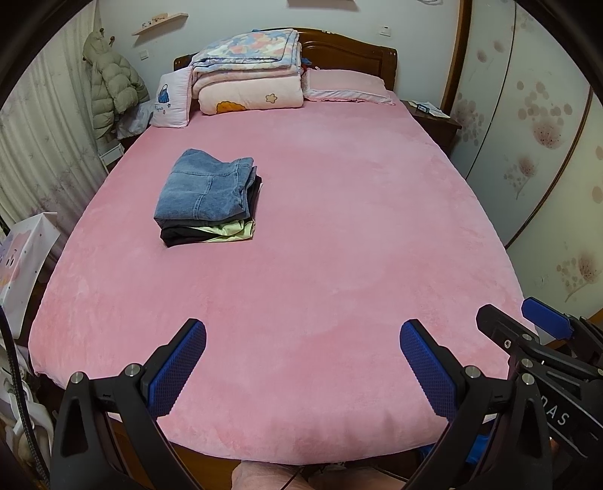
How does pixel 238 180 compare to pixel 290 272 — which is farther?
pixel 238 180

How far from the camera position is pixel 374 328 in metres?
0.453

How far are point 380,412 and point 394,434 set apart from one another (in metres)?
0.058

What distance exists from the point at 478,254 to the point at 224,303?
0.727m

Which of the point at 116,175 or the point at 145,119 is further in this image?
the point at 145,119

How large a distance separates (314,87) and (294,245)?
130.1 cm

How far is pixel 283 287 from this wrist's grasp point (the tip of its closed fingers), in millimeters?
387

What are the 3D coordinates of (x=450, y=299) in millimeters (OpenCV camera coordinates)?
(370, 111, 481)

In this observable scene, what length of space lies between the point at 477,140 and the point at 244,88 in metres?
1.749

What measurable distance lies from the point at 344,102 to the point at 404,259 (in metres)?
1.239

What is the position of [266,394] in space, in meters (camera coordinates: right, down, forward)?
(-0.064, 0.260, 0.376)

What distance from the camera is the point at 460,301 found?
476mm

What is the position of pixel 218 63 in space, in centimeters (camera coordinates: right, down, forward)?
(-45.5, -106.4, 90.8)

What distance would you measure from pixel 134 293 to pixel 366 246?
0.628 m

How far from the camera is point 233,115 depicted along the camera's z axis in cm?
113.0

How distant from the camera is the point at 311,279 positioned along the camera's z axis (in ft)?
1.731

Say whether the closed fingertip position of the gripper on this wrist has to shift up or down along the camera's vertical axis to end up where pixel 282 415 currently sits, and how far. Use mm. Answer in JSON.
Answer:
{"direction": "down", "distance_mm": 258}

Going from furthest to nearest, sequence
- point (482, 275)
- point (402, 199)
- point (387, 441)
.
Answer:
point (402, 199)
point (482, 275)
point (387, 441)

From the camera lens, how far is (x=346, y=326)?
0.458m

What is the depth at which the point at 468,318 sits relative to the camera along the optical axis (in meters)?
0.446

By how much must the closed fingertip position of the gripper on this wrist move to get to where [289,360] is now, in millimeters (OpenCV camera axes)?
(-21, 169, 287)

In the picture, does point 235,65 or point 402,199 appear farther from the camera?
point 235,65

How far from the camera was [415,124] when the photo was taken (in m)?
1.129

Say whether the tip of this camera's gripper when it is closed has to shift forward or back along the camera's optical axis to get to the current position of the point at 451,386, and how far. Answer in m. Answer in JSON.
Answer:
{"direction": "back", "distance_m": 0.072}

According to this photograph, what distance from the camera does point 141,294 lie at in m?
0.495

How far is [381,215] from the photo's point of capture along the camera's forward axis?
0.653 metres

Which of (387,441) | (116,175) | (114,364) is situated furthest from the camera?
(116,175)
